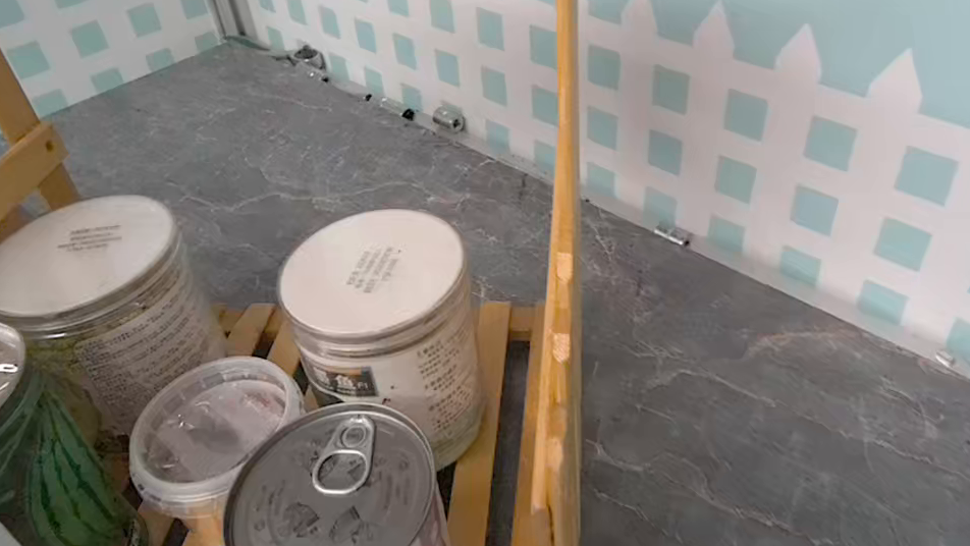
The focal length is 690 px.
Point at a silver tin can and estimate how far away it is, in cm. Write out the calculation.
Location: (378, 274)
Edges: (300, 350), (474, 330)
Size in pixels = √((474 - 300)² + (350 - 330)²) = 175 px
Actual size ≈ 7.6 cm
Distance from the camera = focal length · actual size / size in pixels = 690 · 7.6 / 175 = 30.0 cm
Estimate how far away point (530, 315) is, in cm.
43.8
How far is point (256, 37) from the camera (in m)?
0.85
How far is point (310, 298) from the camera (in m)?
0.30
